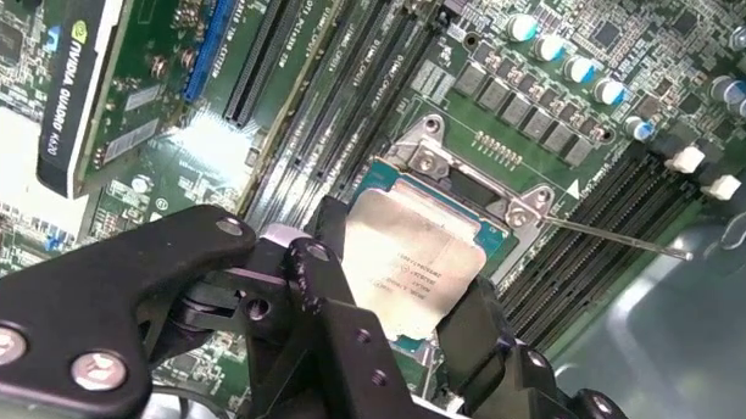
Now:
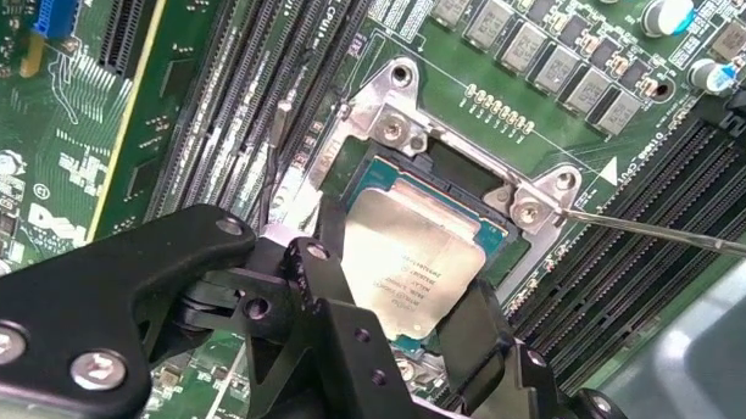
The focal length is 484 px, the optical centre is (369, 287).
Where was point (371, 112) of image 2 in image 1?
[411, 150]
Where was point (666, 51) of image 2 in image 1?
[609, 111]
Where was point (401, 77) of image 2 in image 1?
[432, 126]
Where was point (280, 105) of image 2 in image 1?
[347, 144]
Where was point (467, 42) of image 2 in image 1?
[477, 104]
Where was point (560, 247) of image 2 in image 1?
[540, 241]
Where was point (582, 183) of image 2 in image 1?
[554, 197]
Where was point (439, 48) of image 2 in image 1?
[458, 108]
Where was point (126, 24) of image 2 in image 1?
[247, 93]
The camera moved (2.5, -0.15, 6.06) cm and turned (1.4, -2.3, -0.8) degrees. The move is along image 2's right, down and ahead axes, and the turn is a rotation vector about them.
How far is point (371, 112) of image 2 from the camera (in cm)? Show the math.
Same point in image 1: (411, 150)
Lens distortion: small
Corrected for the turn = (411, 150) rotated by (-1.4, 2.3, 0.8) degrees = (432, 163)
Disparity in x = 432 − 371 = 61 px
Pixels from centre = 432 − 369 = 63 px
Depth = (focal length × move right − pixels from centre × move ahead) ÷ disparity = (484 × 2.5 − 63 × 6.06) ÷ 61 = (1210 − 381.78) ÷ 61 = 828.22 ÷ 61 = 13.6 cm
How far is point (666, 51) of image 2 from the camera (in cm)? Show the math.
Same point in image 1: (609, 111)
Lens distortion: small
Corrected for the turn = (609, 111) rotated by (-1.4, 2.3, 0.8) degrees = (634, 124)
Disparity in y = 124 − 51 = 73 px
Pixels from centre = 124 − 287 = -163 px
Depth = (focal length × move down − pixels from centre × move ahead) ÷ disparity = (484 × (-0.15) − (-163) × 6.06) ÷ 73 = (-72.6 − (-987.78)) ÷ 73 = 915.18 ÷ 73 = 12.5 cm
